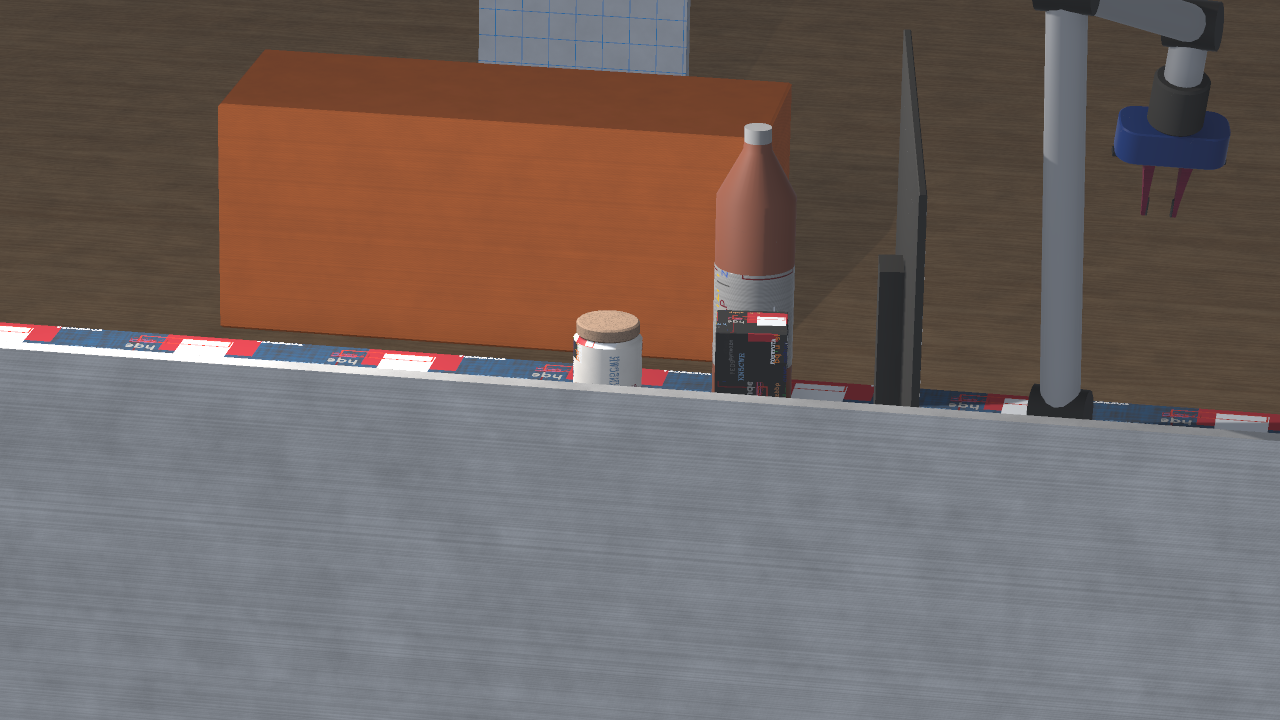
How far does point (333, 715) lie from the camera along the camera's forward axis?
16.195 feet

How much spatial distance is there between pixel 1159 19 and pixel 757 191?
0.47 meters

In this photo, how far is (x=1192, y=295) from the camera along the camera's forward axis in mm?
7895

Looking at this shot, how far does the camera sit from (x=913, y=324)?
16.080ft

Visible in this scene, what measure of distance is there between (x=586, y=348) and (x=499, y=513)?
0.59 meters

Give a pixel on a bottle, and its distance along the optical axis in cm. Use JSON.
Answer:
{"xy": [756, 237], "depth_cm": 548.8}

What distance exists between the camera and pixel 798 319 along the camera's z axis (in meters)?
7.76

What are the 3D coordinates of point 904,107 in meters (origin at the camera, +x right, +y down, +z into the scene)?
(0.277, -0.264, 5.292)

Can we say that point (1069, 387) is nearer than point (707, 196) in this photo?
Yes

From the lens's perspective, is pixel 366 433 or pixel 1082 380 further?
pixel 1082 380

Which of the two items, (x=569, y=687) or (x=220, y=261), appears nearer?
(x=569, y=687)

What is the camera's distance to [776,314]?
525.6 cm

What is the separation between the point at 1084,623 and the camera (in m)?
4.78

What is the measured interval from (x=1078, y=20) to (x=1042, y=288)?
0.31 m

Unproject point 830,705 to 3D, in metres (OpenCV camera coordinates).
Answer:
(0.183, 0.331, 4.847)

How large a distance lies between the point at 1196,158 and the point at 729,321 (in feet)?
2.27

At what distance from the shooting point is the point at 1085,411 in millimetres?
5272

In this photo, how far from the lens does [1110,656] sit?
4784 millimetres
